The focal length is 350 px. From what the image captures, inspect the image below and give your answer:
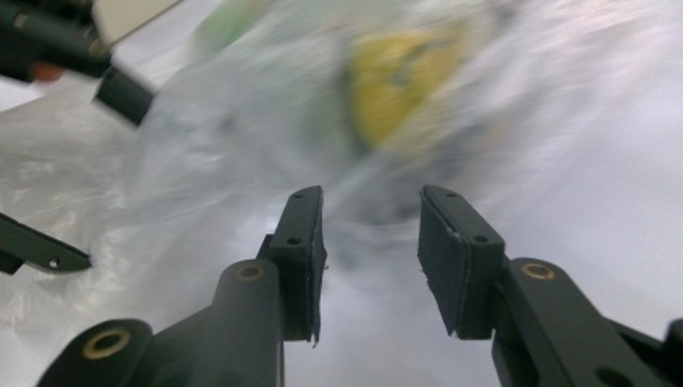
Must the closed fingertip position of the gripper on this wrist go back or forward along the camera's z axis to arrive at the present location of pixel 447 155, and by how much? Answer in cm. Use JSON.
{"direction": "forward", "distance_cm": 4.8}

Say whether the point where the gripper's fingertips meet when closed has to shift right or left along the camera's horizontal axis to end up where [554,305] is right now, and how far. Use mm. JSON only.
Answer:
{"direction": "right", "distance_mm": 28}

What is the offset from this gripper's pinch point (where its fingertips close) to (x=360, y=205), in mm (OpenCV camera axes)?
(-1, -1, 41)

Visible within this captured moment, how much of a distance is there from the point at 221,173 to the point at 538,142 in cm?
15.0

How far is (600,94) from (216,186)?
0.19 meters

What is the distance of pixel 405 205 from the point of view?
0.480 ft

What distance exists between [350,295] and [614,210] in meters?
0.11

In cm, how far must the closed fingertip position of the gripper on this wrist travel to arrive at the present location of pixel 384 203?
3.9

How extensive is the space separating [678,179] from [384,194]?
0.12 meters

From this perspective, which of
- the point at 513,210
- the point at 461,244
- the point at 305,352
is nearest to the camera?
the point at 461,244

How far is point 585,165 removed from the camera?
0.15 meters

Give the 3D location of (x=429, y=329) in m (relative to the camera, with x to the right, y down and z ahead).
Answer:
(0.032, 0.049, 0.125)

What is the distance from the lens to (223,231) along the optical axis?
0.535ft

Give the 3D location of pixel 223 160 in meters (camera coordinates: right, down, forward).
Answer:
(-0.058, -0.016, 0.173)

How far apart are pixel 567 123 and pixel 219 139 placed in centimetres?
16.6

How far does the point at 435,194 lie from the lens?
9.8cm

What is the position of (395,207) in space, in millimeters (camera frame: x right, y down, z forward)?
(23, 6, 148)

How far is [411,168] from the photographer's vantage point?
0.16 metres

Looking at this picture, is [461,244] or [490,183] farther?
[490,183]

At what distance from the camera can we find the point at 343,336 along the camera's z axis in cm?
12.8

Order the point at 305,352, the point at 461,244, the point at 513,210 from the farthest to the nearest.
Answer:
the point at 513,210, the point at 305,352, the point at 461,244

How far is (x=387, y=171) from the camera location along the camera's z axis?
0.16 metres

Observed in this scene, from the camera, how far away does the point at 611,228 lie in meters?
0.13

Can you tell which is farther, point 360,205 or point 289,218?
point 360,205

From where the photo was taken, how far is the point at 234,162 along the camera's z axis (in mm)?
173

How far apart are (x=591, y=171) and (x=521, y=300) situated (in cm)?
11.2

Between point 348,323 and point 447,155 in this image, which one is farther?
point 447,155
